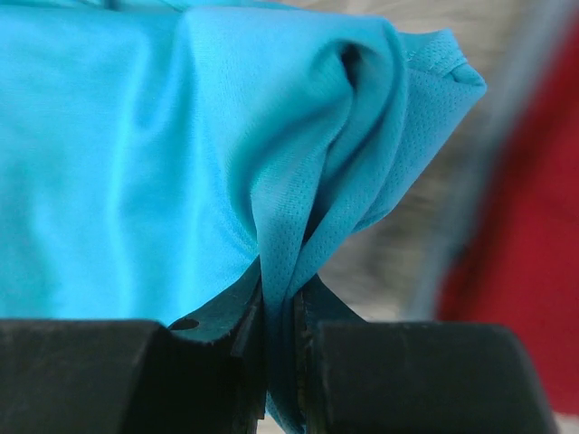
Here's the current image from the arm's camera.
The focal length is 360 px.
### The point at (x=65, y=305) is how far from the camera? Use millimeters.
249

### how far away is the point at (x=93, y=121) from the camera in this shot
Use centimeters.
21.8

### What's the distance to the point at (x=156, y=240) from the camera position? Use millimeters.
222

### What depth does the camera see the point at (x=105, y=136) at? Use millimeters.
218

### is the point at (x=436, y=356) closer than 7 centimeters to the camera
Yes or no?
Yes

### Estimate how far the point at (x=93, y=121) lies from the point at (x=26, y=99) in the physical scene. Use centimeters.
4.3

